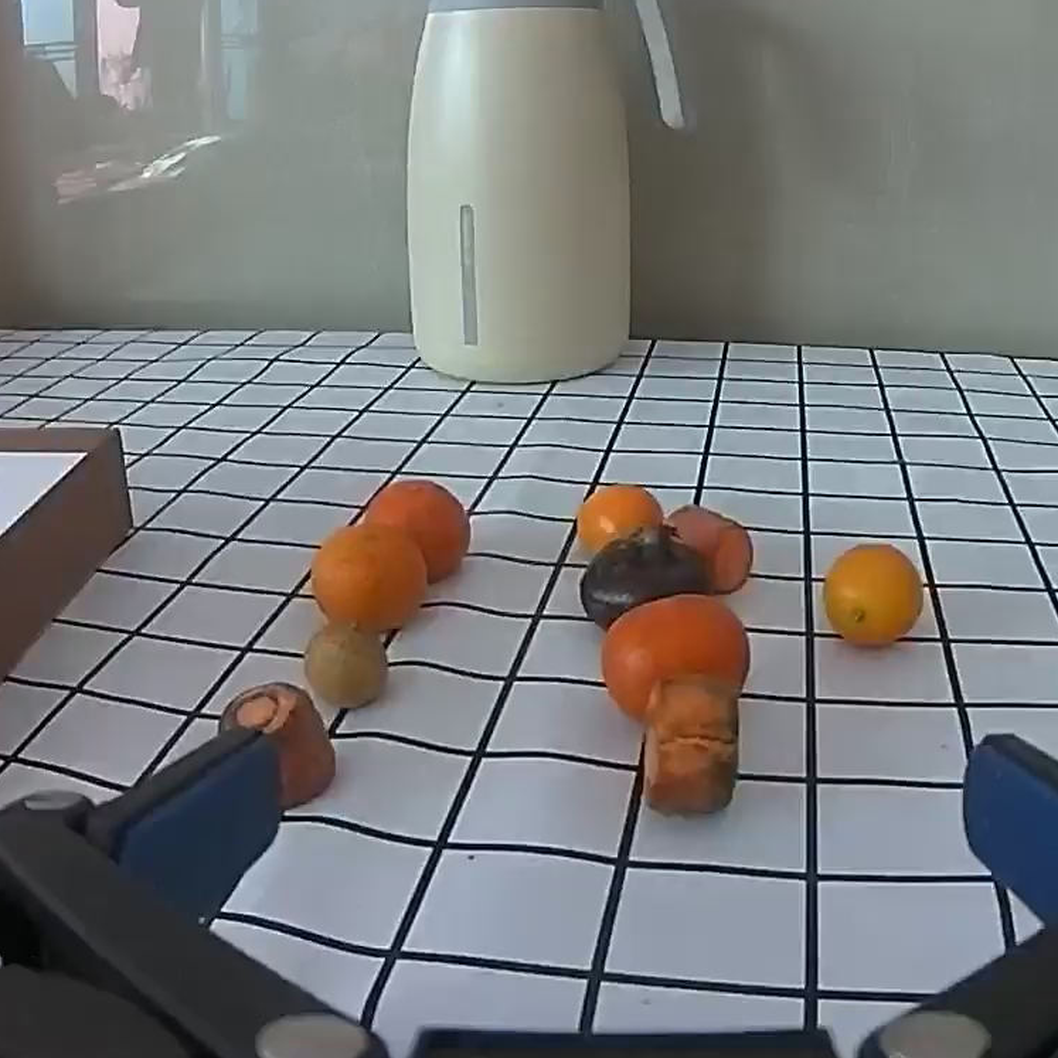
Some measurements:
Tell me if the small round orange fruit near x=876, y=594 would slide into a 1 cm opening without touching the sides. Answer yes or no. No
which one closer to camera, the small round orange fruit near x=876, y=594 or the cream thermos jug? The small round orange fruit is nearer.
